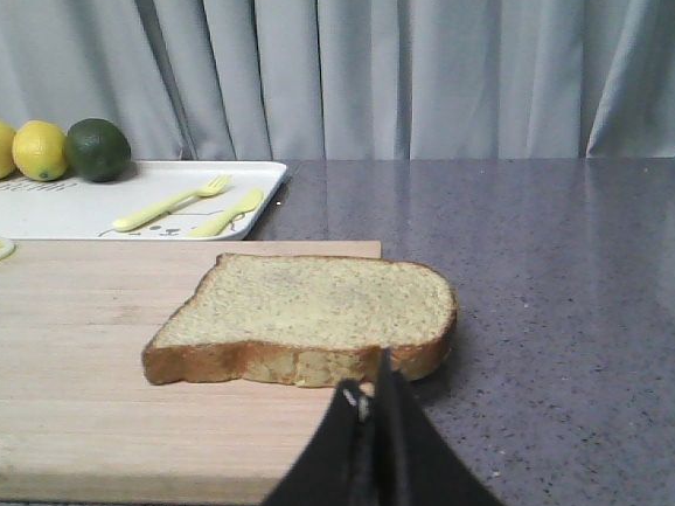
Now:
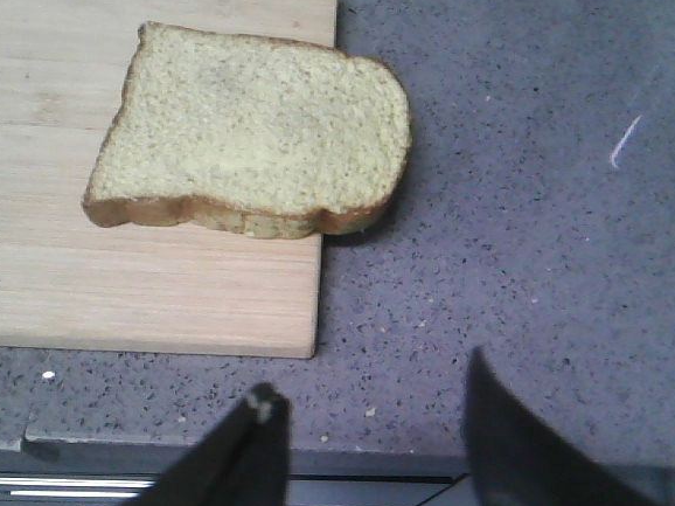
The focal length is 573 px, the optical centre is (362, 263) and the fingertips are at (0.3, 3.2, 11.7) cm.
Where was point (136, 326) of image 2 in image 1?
[171, 460]
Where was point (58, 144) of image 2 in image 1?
[130, 334]
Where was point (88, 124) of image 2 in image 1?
[159, 322]
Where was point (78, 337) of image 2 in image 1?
[106, 473]
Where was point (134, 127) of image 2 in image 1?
[202, 305]
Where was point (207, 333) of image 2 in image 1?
[247, 464]
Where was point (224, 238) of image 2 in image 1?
[275, 390]
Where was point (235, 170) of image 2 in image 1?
[290, 325]
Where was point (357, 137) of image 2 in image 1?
[404, 304]
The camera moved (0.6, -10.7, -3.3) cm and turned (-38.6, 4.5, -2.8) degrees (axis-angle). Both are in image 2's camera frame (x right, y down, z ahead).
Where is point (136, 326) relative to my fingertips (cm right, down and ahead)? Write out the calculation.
In image 1: (171, 460)
Lens distortion: small
Corrected for the turn = (171, 460) rotated by (38.6, -4.5, 2.8) degrees = (116, 47)
Disparity in y = 47 - 326 = -279 px
Pixels from centre = 47 - 263 = -216 px
Depth = (focal length * move down - pixels from centre * move ahead) / disparity = (573 * (-10.7) - (-216) * (-3.3)) / (-279) = (-6131.1 - 712.8) / (-279) = -6843.9 / (-279) = 24.5 cm
Right of the camera = (x - centre x) * depth / focal length = (136 - 362) * 24.5 / 573 = -9.7 cm
Down from the camera = (y - centre y) * depth / focal length = (326 - 263) * 24.5 / 573 = 2.7 cm
Offset = (right, down, depth) - fingertips = (-9.7, 2.7, 24.5) - (0.3, 3.2, 11.7) = (-10.0, -0.5, 12.8) cm
Between the fingers? no
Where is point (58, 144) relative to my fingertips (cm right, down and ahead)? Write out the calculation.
In image 1: (130, 334)
Lens distortion: small
Corrected for the turn = (130, 334) rotated by (38.6, -4.5, 2.8) degrees = (34, -112)
Disparity in y = -112 - 144 = -256 px
Pixels from centre = -112 - 263 = -375 px
Depth = (focal length * move down - pixels from centre * move ahead) / disparity = (573 * (-10.7) - (-375) * (-3.3)) / (-256) = (-6131.1 - 1237.5) / (-256) = -7368.6 / (-256) = 28.8 cm
Right of the camera: about -15.0 cm
Down from the camera: about -5.9 cm
Offset = (right, down, depth) - fingertips = (-15.0, -5.9, 28.8) - (0.3, 3.2, 11.7) = (-15.3, -9.1, 17.1) cm
Between the fingers? no
